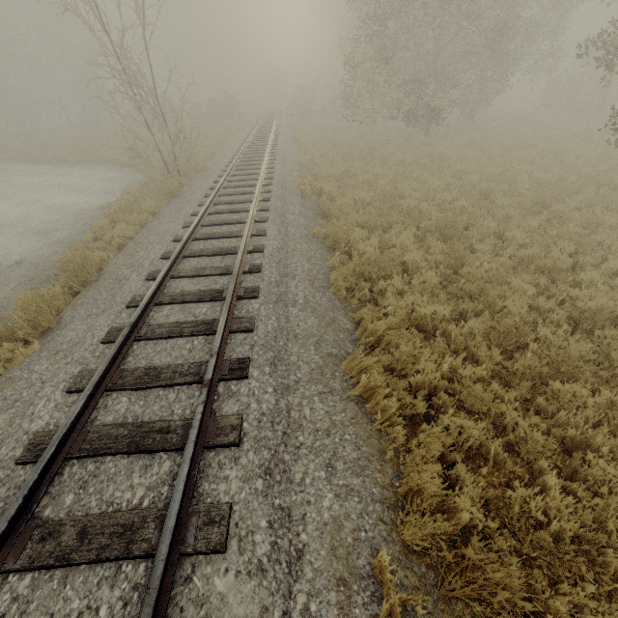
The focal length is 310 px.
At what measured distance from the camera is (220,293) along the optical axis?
6.04 metres

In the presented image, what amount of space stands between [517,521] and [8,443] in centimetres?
601

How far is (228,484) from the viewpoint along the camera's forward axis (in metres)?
3.20

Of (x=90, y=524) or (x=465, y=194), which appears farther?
(x=465, y=194)

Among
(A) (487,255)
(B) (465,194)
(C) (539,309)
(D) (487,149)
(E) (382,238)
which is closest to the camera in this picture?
(C) (539,309)

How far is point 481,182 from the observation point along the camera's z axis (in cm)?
1177

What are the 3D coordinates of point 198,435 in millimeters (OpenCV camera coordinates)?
(-1235, 1407, 3451)

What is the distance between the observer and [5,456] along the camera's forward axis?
11.8 feet

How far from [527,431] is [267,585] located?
333cm

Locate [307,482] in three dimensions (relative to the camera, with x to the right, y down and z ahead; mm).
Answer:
(-16, 1865, 3324)

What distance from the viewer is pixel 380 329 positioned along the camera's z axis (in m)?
5.35

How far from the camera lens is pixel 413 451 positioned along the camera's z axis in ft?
12.8

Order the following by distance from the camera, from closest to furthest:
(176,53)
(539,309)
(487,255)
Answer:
(539,309) → (487,255) → (176,53)

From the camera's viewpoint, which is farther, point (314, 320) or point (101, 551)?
point (314, 320)

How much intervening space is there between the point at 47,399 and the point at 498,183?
48.4 feet

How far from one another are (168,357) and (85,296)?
3.41m

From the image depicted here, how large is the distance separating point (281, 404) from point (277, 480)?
98 cm

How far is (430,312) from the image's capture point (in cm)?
561

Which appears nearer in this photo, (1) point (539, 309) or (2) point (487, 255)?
(1) point (539, 309)

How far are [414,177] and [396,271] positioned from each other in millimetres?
8111

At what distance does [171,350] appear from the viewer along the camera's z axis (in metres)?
4.88

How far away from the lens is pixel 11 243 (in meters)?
10.8
